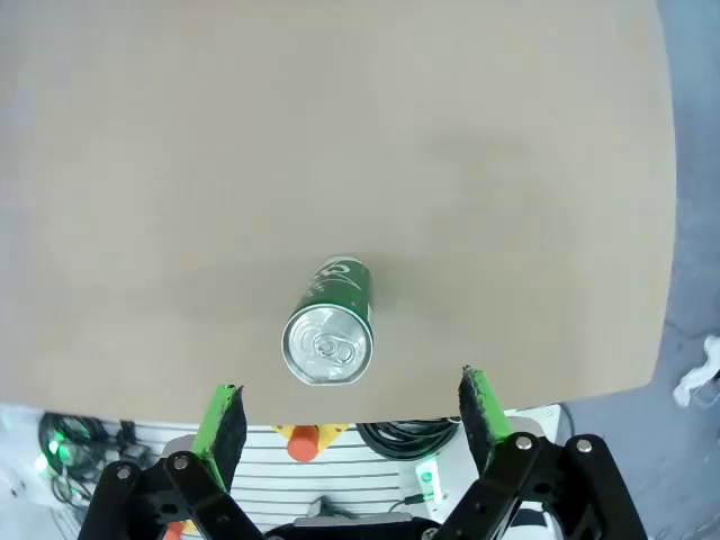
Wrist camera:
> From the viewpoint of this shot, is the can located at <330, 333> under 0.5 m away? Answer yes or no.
Yes
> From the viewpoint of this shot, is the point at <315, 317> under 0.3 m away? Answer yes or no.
Yes
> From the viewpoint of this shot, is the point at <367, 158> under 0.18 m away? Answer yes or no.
No
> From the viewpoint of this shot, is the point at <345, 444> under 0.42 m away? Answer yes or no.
No
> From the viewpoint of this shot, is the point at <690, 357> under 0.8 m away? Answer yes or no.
No
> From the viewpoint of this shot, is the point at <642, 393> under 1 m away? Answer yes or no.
No
